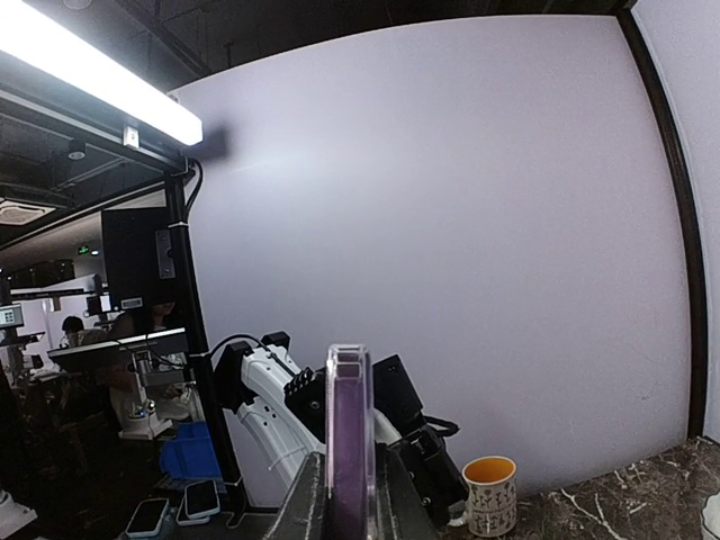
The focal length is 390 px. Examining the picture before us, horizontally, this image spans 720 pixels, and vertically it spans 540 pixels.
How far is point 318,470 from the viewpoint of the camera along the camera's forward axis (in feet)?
0.268

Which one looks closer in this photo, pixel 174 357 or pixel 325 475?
pixel 325 475

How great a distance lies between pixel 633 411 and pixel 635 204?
0.415 metres

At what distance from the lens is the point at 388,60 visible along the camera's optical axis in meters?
0.647

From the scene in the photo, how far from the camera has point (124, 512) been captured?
183.5 centimetres

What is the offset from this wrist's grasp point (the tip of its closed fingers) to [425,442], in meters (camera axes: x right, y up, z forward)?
(0.053, -0.068, 0.155)

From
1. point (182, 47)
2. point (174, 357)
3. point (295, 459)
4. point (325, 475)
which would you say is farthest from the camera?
point (182, 47)

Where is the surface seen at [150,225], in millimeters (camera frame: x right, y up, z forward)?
(-452, 103, 791)

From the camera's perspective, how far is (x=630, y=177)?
594 mm

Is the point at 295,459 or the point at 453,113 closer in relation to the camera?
the point at 295,459

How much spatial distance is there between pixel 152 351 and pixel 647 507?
105.1cm

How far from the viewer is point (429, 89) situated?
0.639 metres

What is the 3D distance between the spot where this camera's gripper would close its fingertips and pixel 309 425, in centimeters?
17.6

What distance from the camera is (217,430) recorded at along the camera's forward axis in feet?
2.264

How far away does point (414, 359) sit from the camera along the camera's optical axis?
0.658 m

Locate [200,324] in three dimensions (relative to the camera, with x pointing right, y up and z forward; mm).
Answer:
(-286, -103, 700)

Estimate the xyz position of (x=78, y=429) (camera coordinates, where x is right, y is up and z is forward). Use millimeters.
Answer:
(-2384, -1389, 2608)

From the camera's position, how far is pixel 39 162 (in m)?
3.459

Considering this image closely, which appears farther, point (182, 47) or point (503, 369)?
point (182, 47)

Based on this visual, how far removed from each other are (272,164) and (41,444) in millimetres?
3190

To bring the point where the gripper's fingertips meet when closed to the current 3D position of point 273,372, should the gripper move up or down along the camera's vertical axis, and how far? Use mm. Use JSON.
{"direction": "down", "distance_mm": 77}

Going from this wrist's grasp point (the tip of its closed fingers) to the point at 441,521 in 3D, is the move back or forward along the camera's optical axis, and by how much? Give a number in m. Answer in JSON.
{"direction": "forward", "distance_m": 0.120}

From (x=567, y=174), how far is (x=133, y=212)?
0.893 m

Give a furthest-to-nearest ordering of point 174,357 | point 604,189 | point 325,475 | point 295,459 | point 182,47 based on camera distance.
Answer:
point 182,47 > point 174,357 > point 604,189 > point 295,459 > point 325,475

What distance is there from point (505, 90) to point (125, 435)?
1.493 metres

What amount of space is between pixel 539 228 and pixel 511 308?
0.150 metres

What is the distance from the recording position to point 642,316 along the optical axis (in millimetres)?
598
